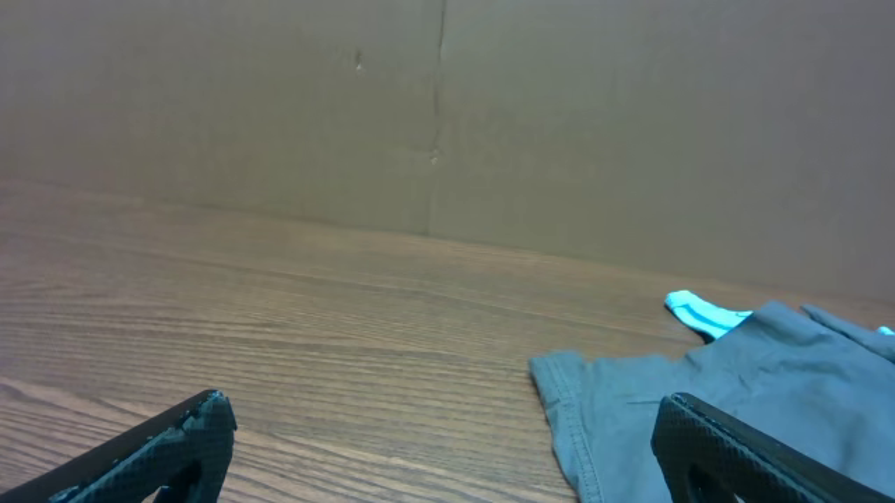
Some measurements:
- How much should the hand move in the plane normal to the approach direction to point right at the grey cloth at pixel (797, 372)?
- right 11.4 inches, then down 6.8 inches
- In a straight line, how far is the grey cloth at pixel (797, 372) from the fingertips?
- 15.9 inches
